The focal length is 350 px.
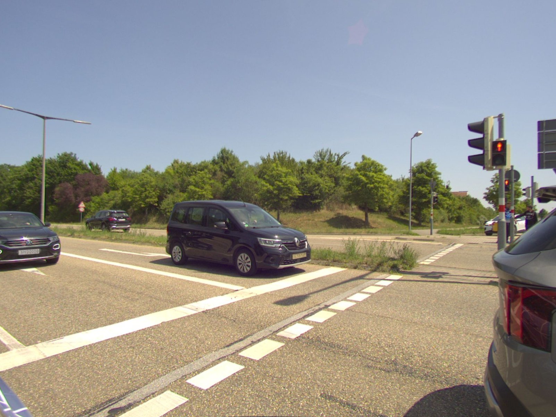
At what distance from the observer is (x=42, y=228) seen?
10.1 m

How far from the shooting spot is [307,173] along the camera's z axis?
43.4 metres

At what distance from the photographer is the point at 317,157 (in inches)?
1886

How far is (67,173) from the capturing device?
58.6 metres

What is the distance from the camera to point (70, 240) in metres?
19.1

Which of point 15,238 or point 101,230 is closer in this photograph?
point 15,238

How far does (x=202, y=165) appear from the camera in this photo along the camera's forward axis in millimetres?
45367

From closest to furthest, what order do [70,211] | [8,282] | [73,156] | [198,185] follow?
1. [8,282]
2. [198,185]
3. [70,211]
4. [73,156]

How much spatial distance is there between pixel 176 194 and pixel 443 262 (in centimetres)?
3795

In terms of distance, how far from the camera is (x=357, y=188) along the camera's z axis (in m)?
34.1

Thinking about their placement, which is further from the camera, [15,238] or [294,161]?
[294,161]

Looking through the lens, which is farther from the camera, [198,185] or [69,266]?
[198,185]

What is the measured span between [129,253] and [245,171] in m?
27.5

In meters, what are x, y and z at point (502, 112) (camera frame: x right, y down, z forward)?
(4.97, -2.07, 7.85)

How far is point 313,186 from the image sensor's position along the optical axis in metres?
39.1

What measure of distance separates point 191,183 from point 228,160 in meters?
7.49

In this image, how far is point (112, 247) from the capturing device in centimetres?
1494

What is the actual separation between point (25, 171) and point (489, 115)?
82474mm

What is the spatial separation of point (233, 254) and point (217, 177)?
123 feet

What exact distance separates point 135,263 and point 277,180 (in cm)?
2477

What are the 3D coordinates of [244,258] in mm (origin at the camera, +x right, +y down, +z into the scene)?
(-770, 1119, 7958)

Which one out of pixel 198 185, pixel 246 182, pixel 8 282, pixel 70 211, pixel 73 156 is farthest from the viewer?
pixel 73 156

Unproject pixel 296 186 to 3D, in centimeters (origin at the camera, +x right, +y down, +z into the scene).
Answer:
(209, -247, 3977)
